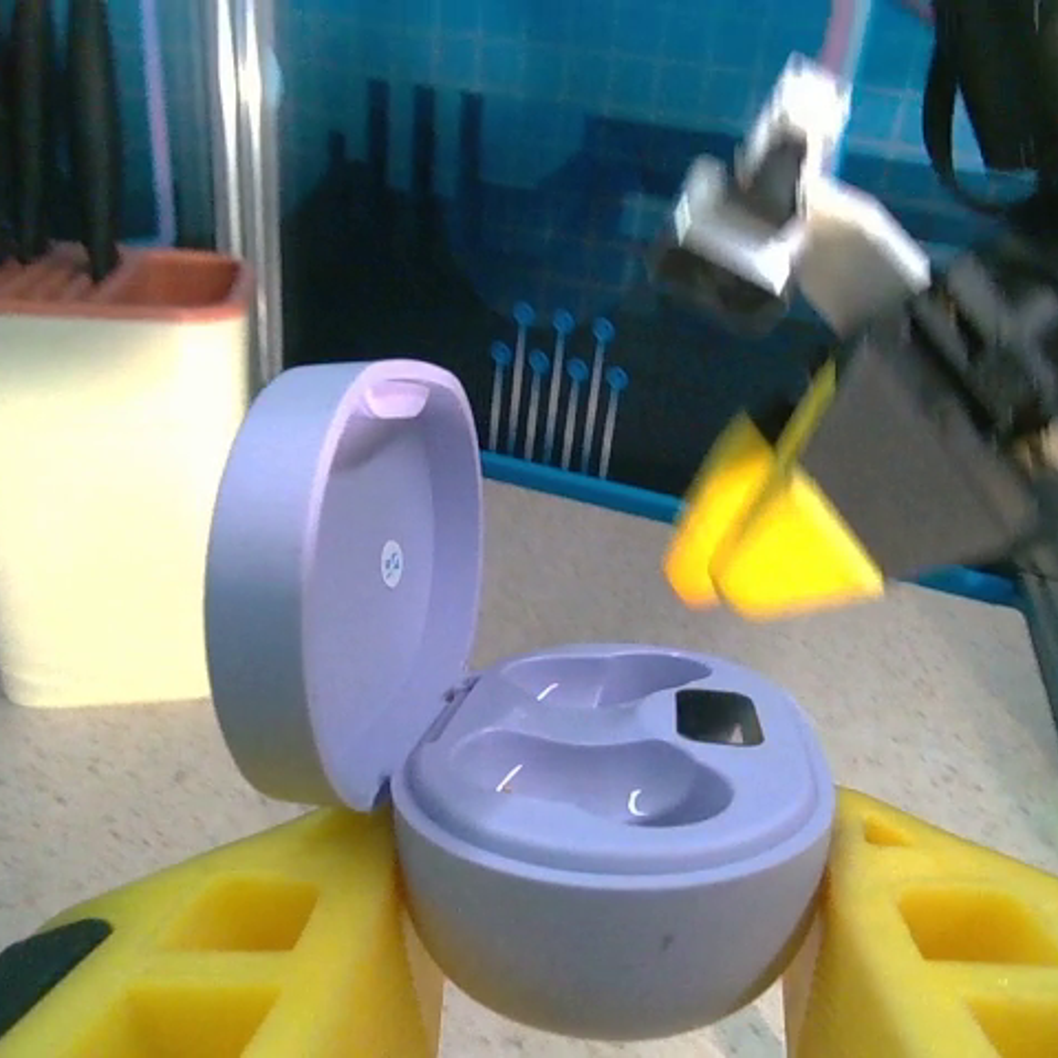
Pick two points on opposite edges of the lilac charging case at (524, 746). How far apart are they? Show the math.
Real span: about 5.8 cm
Endpoints: (227, 464), (772, 981)
Span in the image = sqrt((772 - 227)^2 + (981 - 464)^2) = 751 px
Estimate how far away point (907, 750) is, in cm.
47.8
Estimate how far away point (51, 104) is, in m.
0.393
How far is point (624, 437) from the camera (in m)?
0.774
